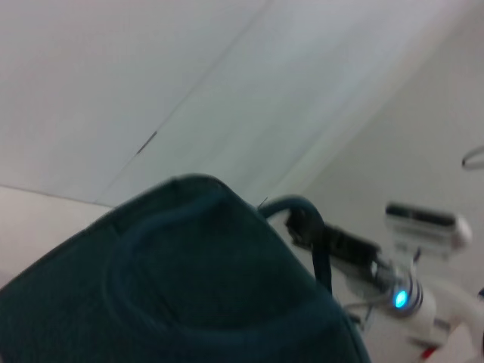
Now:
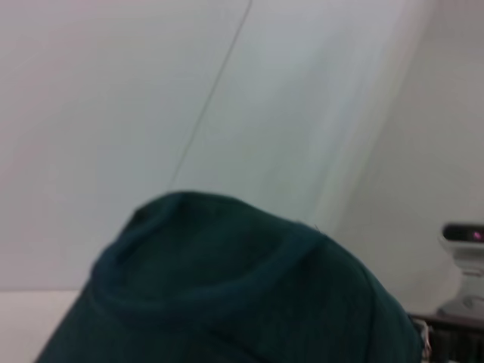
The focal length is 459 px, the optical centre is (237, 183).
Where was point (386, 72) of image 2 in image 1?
[401, 69]
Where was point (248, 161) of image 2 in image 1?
[245, 122]
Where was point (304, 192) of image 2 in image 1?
[284, 161]
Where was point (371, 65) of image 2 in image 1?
[391, 59]
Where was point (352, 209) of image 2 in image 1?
[320, 186]
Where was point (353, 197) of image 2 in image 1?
[326, 176]
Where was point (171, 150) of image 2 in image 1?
[178, 94]
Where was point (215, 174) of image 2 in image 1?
[211, 127]
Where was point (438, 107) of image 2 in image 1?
[435, 118]
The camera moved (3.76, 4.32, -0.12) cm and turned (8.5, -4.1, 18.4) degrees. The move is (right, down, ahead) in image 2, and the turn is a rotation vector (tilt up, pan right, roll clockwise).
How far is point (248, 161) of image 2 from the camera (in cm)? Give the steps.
In image 1: (245, 122)
Lens distortion: small
Without the rotation = (245, 122) rotated by (-8.5, 4.1, -18.4) degrees = (268, 185)
Shift in y = 185 − 161 = 24 px
Pixels from centre = 185 − 183 = 2 px
Depth = (focal length × move down − pixels from centre × move ahead) ÷ shift = (459 × 4.32 − 2 × (-0.12)) ÷ 24 = (1982.88 − (-0.24)) ÷ 24 = 1983.12 ÷ 24 = 82.6 cm
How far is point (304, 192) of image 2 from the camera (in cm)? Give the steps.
In image 1: (284, 161)
Lens distortion: small
Without the rotation = (284, 161) rotated by (-8.5, 4.1, -18.4) degrees = (319, 209)
Shift in y = 209 − 192 = 17 px
Pixels from centre = 209 − 183 = 26 px
Depth = (focal length × move down − pixels from centre × move ahead) ÷ shift = (459 × 4.32 − 26 × (-0.12)) ÷ 17 = (1982.88 − (-3.12)) ÷ 17 = 1986 ÷ 17 = 116.8 cm
